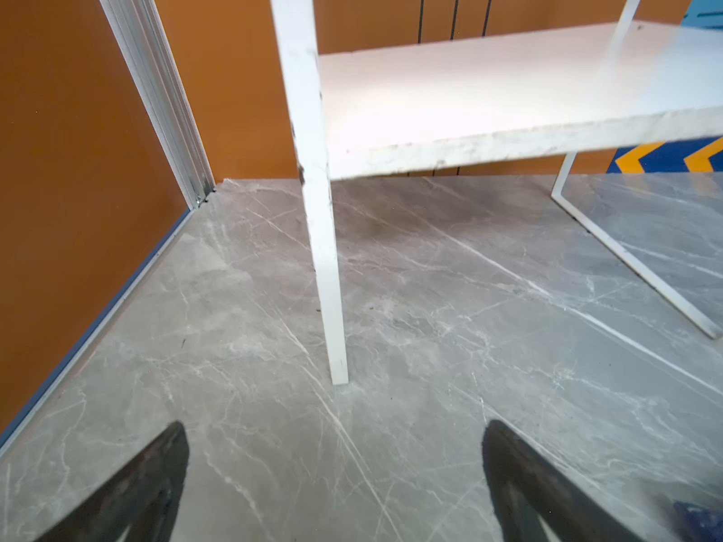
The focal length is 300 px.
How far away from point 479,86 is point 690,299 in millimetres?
262

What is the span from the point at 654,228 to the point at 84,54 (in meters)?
0.626

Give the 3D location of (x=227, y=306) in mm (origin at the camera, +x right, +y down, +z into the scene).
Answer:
(-128, 31, 280)

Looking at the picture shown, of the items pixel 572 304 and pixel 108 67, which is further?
pixel 108 67

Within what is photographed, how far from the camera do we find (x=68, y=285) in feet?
0.944

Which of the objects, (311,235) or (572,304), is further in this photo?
(572,304)

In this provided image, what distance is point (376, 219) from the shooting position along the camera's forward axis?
0.373m

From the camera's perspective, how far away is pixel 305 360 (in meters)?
0.240

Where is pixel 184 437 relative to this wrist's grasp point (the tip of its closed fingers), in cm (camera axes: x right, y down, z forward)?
(-4.4, -0.3, -0.7)

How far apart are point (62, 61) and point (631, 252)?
589mm

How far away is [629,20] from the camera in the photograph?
282 millimetres

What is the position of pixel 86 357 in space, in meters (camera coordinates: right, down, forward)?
(-0.236, 0.070, 0.243)

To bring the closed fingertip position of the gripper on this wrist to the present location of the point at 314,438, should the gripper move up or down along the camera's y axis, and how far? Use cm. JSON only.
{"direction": "down", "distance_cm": 5.3}

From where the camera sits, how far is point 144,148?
0.384 m

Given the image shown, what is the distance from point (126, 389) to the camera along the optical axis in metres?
0.221

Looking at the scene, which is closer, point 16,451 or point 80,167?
point 16,451

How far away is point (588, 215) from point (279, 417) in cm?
38.3

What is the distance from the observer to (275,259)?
12.79 inches

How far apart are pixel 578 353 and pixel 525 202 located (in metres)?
0.206

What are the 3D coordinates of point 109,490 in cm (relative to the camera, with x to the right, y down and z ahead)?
(-5.5, 4.5, 6.3)

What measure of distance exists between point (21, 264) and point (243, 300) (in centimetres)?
19.6

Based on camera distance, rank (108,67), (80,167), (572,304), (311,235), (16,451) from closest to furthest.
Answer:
(311,235), (16,451), (572,304), (80,167), (108,67)

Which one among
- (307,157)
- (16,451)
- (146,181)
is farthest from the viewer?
(146,181)

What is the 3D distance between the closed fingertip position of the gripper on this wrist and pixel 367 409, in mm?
125

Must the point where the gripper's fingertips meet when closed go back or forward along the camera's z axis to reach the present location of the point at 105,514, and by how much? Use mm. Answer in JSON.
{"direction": "back", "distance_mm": 37}

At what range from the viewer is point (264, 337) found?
0.255 meters

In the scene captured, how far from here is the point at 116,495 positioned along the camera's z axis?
0.062m
